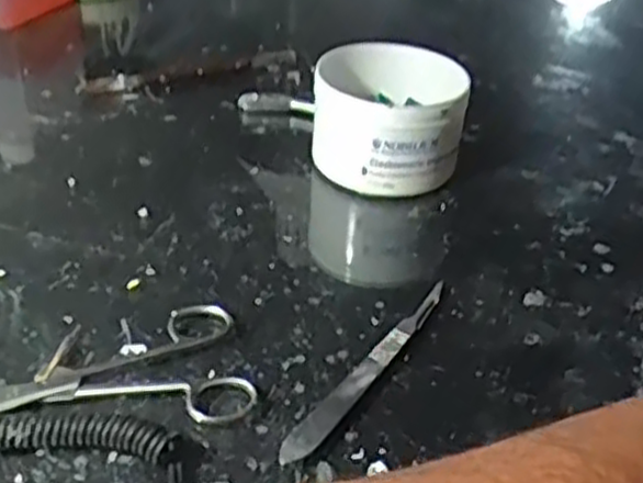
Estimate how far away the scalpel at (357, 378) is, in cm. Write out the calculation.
Edges: (439, 301), (279, 462)
Actual size ≈ 10.1 cm
Size in pixels = √((439 − 279)² + (462 − 301)²) = 227 px
Focal length ≈ 840 px
Distance = focal length × actual size ÷ size in pixels = 840 × 10.1 ÷ 227 = 37.4 cm
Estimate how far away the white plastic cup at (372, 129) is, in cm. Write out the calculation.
Edges: (313, 119), (464, 119)
Actual size ≈ 9.3 cm
Size in pixels = 464 − 313 = 151 px
Distance = focal length × actual size ÷ size in pixels = 840 × 9.3 ÷ 151 = 51.7 cm
